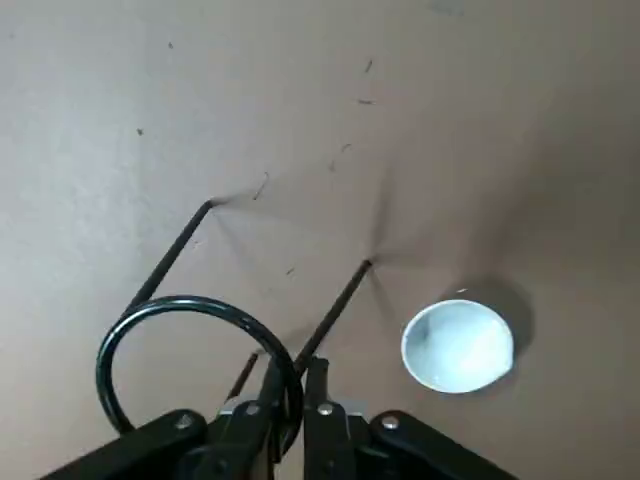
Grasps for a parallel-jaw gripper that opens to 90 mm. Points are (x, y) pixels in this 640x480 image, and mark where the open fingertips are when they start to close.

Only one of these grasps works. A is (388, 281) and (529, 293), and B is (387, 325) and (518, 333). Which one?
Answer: B

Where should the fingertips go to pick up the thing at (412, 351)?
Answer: [[388, 350], [520, 316]]

